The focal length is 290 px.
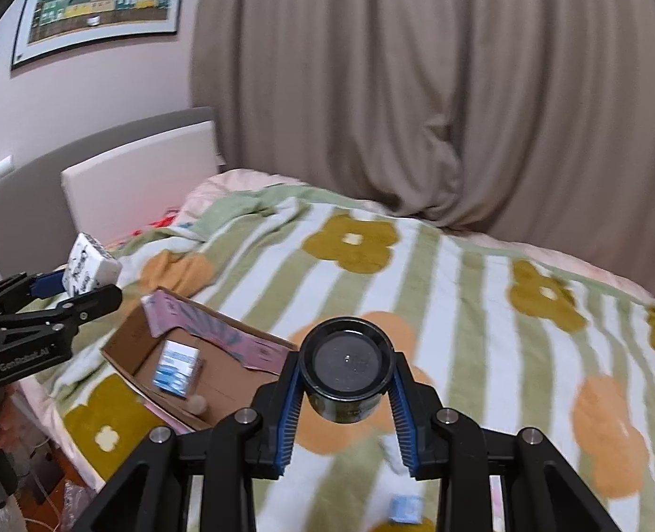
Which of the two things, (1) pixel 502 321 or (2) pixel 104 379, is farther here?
(1) pixel 502 321

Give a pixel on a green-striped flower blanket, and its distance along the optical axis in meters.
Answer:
(484,296), 0.610 meters

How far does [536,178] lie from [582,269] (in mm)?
339

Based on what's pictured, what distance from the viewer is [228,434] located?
6.4 centimetres

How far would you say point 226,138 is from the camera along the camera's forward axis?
47.83 inches

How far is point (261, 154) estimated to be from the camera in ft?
3.938

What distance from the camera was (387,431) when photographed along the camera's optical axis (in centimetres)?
37.0

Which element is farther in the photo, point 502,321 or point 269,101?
point 269,101

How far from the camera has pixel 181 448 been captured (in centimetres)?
6.1

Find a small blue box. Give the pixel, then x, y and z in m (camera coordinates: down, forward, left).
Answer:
[405, 508], at (0.296, 0.253, -0.092)

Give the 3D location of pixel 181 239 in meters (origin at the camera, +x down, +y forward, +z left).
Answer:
(-0.071, 0.657, 0.364)

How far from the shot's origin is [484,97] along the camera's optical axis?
2.165 feet

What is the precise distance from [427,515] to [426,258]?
0.602 meters

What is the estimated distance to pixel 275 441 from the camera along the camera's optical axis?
66 millimetres

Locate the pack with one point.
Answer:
(91, 265)

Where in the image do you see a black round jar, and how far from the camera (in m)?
(347, 371), 0.098 m

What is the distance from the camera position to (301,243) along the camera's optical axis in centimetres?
78.1

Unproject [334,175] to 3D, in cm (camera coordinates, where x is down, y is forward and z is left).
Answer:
(-35.1, 108.5, -2.4)

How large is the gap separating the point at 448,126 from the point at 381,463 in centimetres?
88.3

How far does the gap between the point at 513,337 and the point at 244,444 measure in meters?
0.576

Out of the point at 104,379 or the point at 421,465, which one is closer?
the point at 421,465
